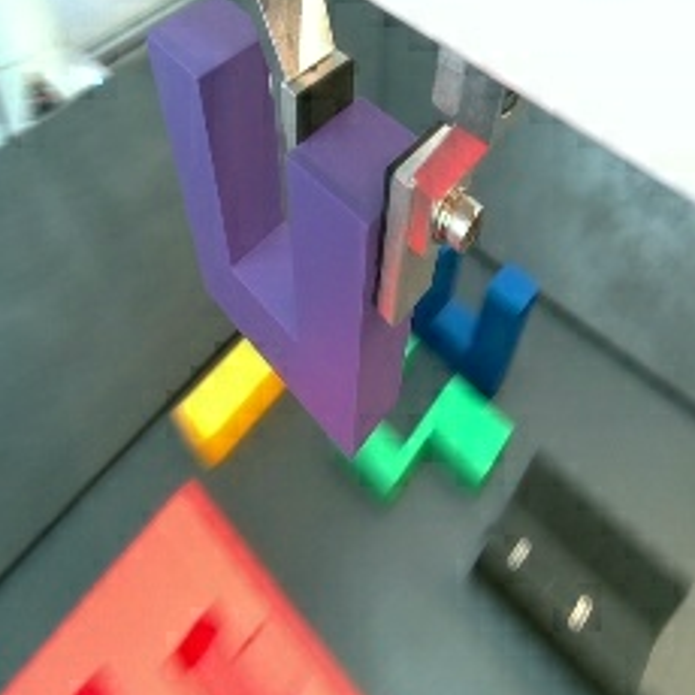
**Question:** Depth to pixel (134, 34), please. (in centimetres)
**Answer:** roughly 76.8 cm

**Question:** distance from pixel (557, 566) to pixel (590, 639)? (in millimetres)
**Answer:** roughly 66 mm

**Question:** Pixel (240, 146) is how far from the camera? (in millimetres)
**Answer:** roughly 180 mm

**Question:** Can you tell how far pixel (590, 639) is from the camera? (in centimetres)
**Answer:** roughly 31.1 cm

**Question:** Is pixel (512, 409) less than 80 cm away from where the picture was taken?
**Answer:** yes

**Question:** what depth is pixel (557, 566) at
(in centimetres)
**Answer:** roughly 37.5 cm

